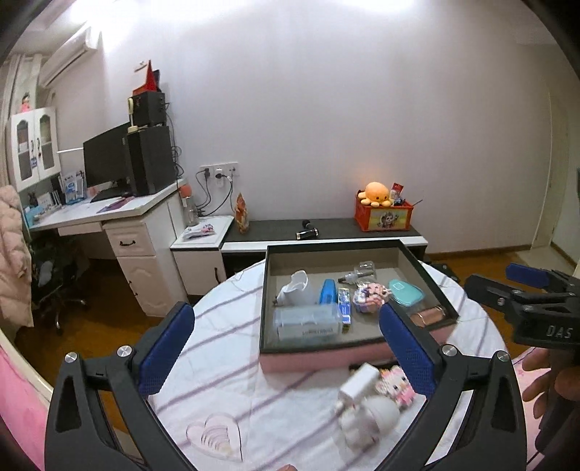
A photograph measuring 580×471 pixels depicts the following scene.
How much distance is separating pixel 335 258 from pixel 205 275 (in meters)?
0.965

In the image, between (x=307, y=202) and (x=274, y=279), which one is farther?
(x=307, y=202)

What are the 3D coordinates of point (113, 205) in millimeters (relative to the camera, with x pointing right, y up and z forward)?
(-938, 181, 948)

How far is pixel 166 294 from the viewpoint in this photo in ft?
3.622

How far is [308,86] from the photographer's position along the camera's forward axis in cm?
107.4

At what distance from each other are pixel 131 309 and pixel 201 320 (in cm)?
135.9

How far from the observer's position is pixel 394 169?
129.4 cm

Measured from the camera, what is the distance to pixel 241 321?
1.094 ft

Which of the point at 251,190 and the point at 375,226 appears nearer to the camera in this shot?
the point at 375,226

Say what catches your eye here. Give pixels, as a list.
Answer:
- clear heart-shaped dish (214,437)

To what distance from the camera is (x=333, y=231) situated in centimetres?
127.0

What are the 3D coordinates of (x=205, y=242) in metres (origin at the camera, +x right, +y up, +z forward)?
(-0.423, -0.023, 1.146)

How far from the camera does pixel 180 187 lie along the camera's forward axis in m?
1.233

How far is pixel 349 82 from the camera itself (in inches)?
41.32

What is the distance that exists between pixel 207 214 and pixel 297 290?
1266mm

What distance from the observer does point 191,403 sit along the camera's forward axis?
201mm

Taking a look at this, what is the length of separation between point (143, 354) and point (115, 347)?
145.6 cm

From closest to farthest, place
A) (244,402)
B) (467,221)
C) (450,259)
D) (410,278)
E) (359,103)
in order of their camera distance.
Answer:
(244,402), (410,278), (359,103), (467,221), (450,259)
